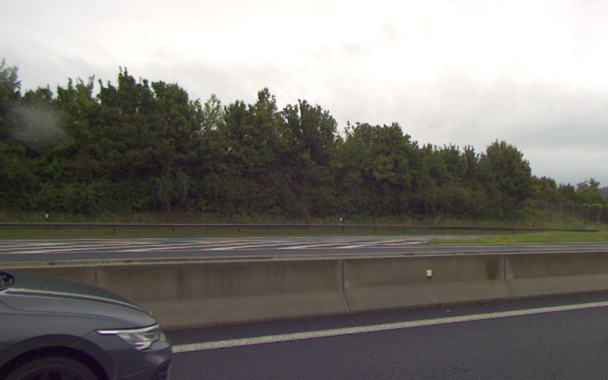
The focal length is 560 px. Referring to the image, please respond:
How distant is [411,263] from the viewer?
29.8 ft

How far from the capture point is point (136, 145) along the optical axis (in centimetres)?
4176

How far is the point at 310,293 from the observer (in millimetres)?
8058

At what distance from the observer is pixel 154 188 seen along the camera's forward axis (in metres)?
43.1

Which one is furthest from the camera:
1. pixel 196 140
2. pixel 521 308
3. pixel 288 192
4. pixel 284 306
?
pixel 288 192

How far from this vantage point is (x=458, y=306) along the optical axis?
876 cm

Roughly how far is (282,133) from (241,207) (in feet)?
28.8

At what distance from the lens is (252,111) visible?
1984 inches

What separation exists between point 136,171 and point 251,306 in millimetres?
38328

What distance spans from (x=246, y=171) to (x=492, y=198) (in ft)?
122

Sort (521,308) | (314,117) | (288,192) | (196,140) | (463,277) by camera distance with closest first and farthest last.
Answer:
(521,308) → (463,277) → (196,140) → (288,192) → (314,117)

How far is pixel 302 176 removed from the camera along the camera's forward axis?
5348 cm

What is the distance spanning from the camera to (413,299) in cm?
886

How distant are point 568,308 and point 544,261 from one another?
196 centimetres

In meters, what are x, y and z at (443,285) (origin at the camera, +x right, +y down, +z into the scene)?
(2.33, 1.52, 9.33)

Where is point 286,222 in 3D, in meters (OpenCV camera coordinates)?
(-1.39, 2.53, 45.14)

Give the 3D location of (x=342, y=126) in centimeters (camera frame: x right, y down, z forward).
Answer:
(426, -669, 6229)

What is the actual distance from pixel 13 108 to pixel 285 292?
37335 mm

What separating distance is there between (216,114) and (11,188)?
17770 mm

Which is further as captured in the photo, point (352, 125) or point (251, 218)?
point (352, 125)

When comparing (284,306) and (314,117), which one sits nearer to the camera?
(284,306)

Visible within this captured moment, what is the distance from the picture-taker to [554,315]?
26.5 feet

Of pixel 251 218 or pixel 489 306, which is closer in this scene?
pixel 489 306
